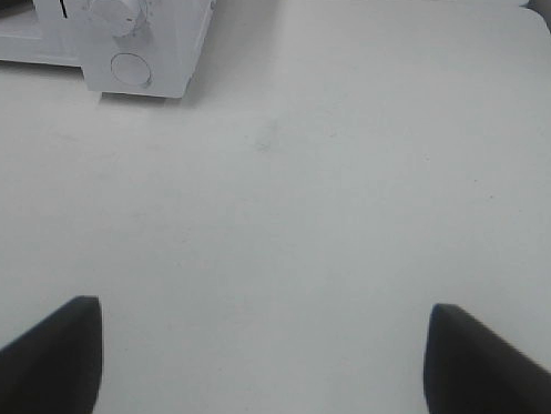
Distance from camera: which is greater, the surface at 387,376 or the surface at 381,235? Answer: The surface at 381,235
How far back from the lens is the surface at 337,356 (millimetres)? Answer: 369 mm
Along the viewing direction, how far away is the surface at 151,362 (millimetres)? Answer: 365 mm
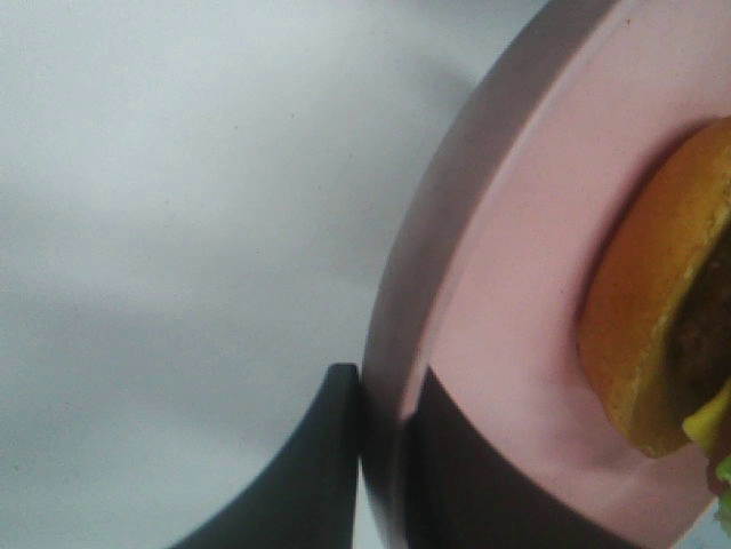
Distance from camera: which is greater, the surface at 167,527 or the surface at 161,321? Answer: The surface at 167,527
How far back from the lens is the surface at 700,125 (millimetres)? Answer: 143 mm
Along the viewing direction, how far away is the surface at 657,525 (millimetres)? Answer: 173 mm
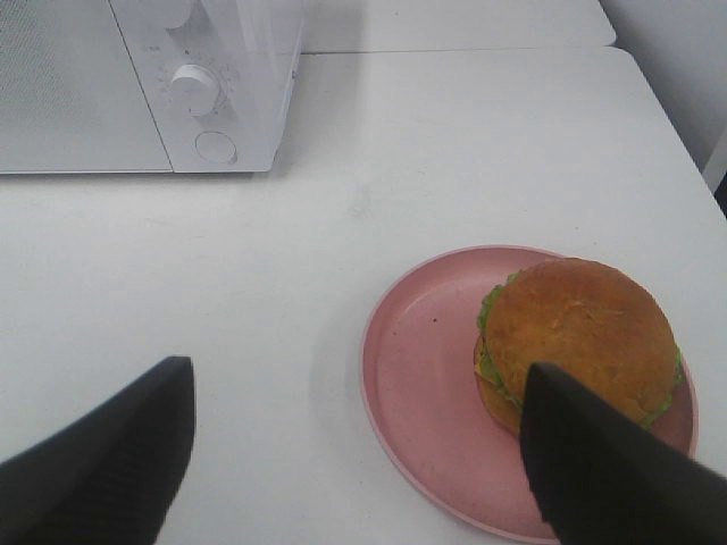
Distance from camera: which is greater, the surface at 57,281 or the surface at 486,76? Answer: The surface at 486,76
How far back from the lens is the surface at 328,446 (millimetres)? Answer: 354 mm
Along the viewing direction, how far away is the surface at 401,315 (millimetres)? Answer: 405 mm
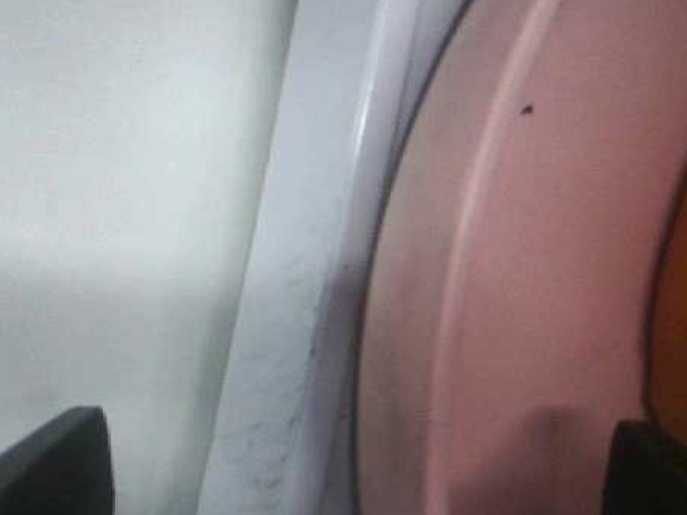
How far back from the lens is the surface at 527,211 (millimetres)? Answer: 133 mm
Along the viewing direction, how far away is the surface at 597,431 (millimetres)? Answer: 147 mm
